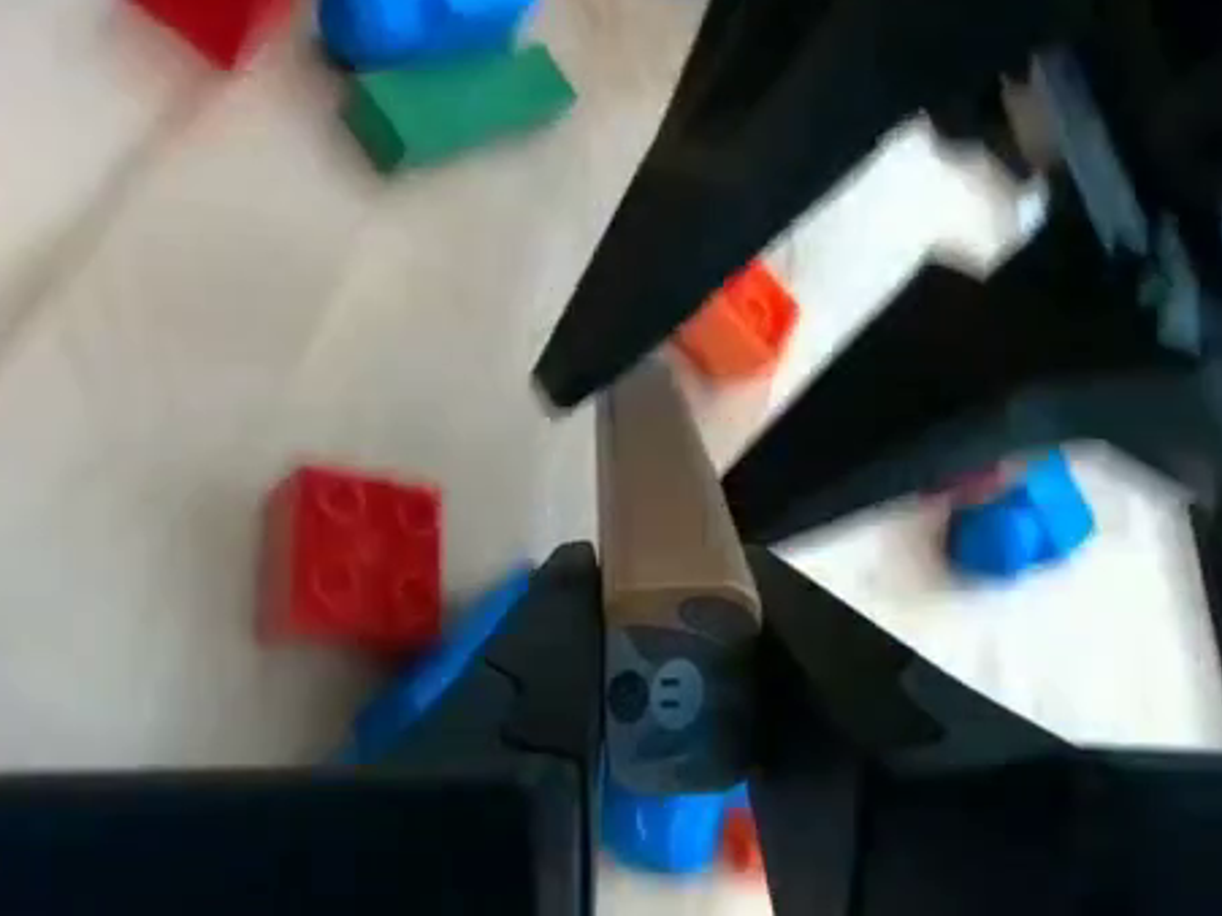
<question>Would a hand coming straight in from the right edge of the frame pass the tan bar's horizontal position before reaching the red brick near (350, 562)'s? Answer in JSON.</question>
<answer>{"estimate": "yes"}</answer>
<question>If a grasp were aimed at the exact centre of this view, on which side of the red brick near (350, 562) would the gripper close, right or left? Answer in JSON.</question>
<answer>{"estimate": "right"}</answer>
